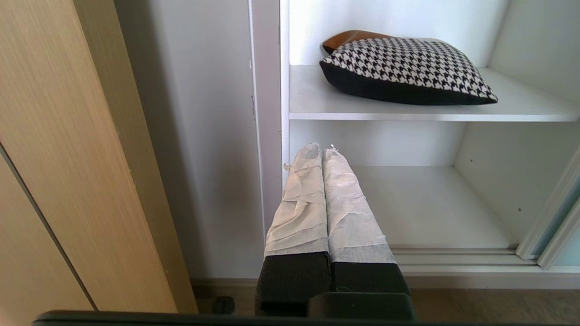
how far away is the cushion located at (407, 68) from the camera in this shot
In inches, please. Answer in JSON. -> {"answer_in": 27.8}
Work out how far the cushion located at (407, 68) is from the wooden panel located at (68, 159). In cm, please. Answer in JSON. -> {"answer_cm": 69.1}
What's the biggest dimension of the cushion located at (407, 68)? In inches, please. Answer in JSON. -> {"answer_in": 15.3}
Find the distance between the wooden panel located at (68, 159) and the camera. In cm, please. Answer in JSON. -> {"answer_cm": 30.0}
